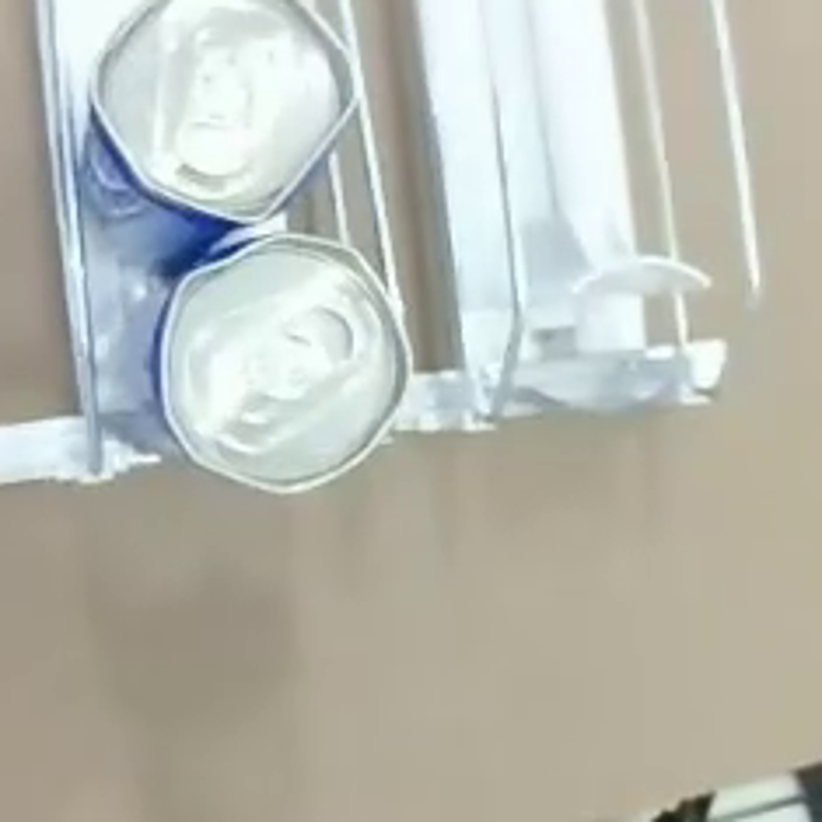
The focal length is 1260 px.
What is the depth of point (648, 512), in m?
0.420
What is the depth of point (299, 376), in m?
0.248
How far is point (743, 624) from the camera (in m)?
0.433
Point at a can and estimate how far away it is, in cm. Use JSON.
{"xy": [278, 355], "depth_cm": 24.7}
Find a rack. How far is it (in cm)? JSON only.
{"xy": [519, 166], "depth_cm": 39.0}
